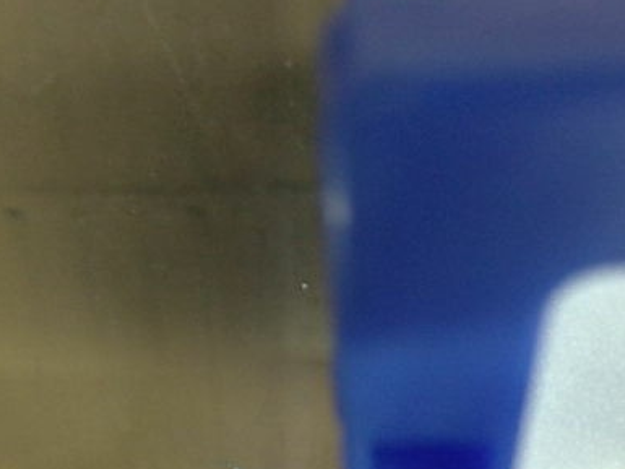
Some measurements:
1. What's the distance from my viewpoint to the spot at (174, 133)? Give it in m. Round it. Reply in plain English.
It's roughly 0.24m from the lens.
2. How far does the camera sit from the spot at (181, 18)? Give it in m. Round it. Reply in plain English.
Maybe 0.22m.
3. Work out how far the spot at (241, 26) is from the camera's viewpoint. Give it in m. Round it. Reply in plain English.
0.23m or so.
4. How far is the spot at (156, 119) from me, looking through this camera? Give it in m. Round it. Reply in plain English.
Its depth is about 0.24m.
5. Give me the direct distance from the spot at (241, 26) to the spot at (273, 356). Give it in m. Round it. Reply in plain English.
~0.12m
